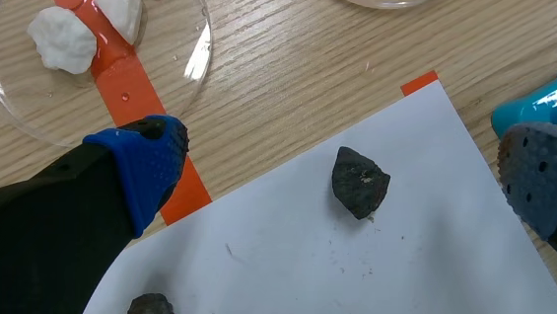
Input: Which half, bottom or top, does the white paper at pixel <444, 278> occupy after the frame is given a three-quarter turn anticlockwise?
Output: Bottom
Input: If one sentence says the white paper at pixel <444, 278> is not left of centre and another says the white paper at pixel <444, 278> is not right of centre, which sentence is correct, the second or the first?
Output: The first
